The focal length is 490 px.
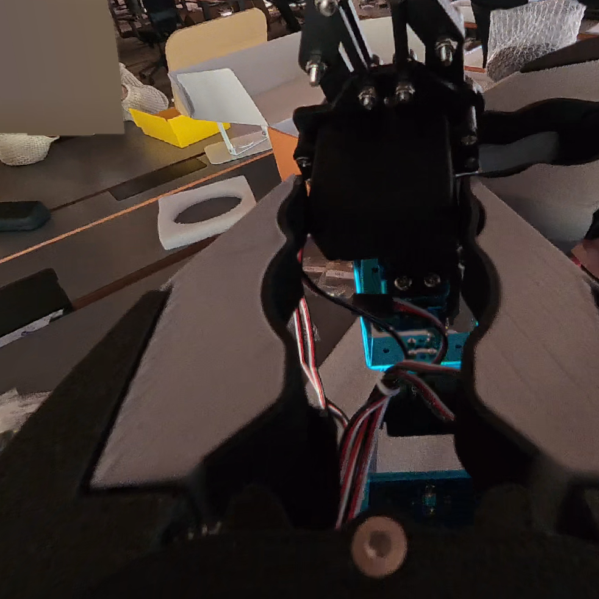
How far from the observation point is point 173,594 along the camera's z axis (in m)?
0.056

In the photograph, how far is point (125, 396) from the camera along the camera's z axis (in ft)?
0.263

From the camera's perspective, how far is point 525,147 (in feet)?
0.584

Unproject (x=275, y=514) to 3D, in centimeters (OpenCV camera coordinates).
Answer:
(-0.2, 2.4, 6.3)

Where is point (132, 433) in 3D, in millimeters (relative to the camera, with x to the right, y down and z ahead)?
(-21, 17, 75)

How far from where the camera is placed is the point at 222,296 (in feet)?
0.311

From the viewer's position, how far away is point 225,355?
0.275 ft

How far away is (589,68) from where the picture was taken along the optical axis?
0.161 metres

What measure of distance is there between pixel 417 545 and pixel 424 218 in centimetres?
8.4

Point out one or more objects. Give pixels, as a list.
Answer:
- striped servo wires (358, 435)

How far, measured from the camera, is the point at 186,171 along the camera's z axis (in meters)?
1.466

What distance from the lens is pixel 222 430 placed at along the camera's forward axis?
0.073m
